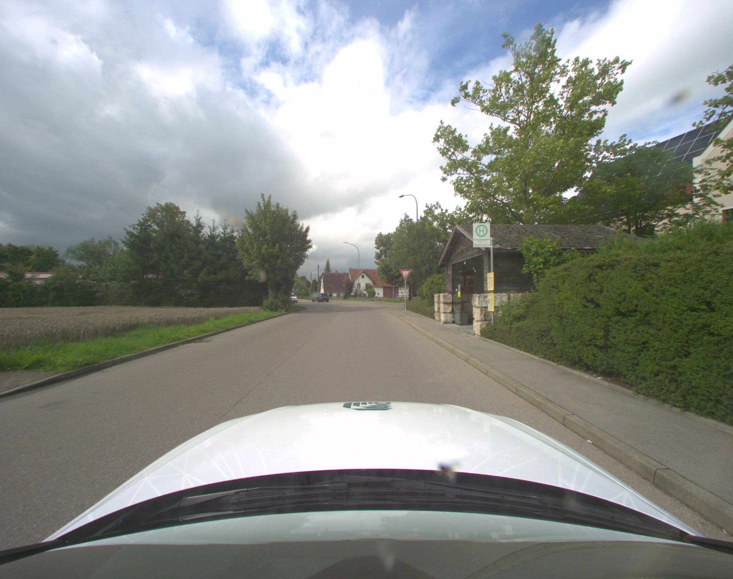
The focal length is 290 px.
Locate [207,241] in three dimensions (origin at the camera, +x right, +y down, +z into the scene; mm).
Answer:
(-14993, -4480, 27430)

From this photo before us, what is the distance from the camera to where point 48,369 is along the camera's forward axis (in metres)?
5.74

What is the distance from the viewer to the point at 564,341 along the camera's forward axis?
4.90 m

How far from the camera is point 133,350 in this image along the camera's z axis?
7572 mm

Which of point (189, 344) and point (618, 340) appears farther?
point (189, 344)

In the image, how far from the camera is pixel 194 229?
2756 centimetres

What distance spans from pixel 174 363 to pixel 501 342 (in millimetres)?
7781

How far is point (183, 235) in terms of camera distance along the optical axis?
90.6 feet

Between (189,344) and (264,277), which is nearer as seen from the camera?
(189,344)

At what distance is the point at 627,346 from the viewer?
380 cm

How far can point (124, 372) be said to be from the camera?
6.03 meters

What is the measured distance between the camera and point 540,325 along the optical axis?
240 inches

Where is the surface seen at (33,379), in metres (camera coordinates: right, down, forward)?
(-6.02, 1.60, 5.23)

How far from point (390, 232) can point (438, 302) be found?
28300 millimetres

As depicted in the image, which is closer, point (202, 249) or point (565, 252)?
point (565, 252)

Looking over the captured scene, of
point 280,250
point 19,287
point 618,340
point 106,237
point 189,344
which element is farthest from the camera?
point 106,237

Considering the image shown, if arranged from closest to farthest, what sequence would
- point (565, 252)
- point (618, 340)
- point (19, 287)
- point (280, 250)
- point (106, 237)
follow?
1. point (618, 340)
2. point (565, 252)
3. point (280, 250)
4. point (19, 287)
5. point (106, 237)

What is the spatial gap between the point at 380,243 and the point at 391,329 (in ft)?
98.1

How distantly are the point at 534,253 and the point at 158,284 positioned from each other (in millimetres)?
29236

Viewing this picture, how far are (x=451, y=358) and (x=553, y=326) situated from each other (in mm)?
2226

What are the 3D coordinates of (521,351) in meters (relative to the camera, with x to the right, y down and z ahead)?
(3.33, 1.33, 6.37)

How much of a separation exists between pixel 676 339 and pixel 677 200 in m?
20.5

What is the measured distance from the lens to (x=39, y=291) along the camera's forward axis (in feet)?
80.5
